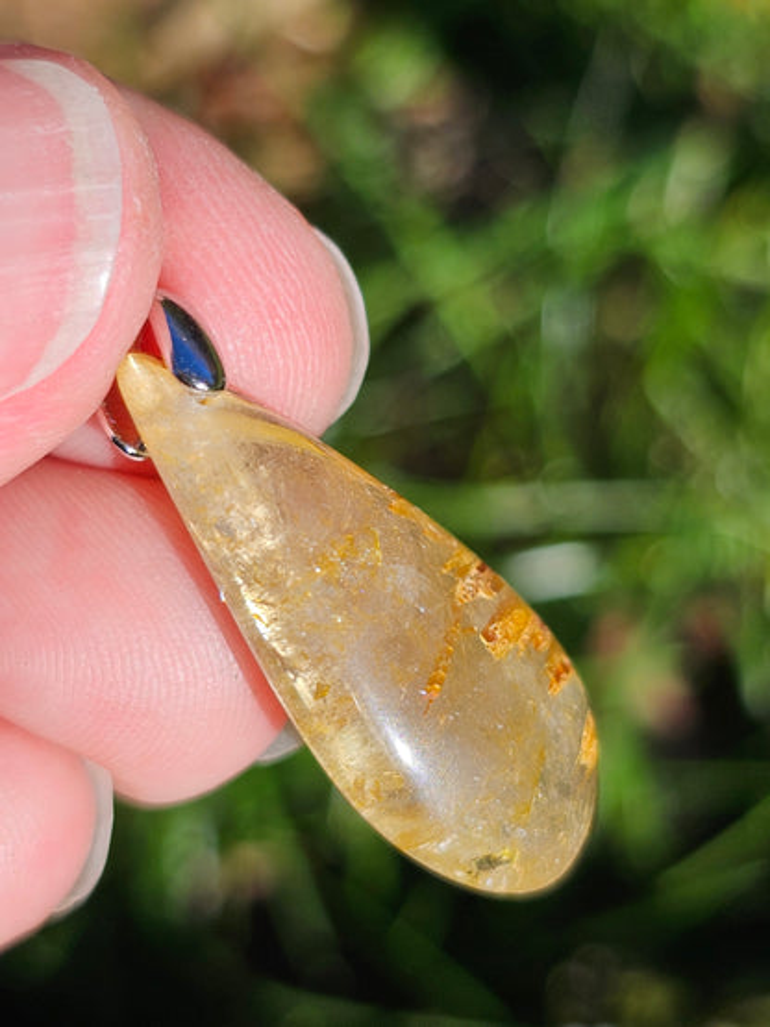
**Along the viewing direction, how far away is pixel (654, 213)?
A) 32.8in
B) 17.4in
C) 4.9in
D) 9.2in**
C

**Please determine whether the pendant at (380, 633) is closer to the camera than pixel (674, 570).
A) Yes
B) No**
A

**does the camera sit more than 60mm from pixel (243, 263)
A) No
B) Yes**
B

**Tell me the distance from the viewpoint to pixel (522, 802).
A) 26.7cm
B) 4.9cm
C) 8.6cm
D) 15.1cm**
C

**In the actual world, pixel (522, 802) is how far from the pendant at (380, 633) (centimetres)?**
1.0cm

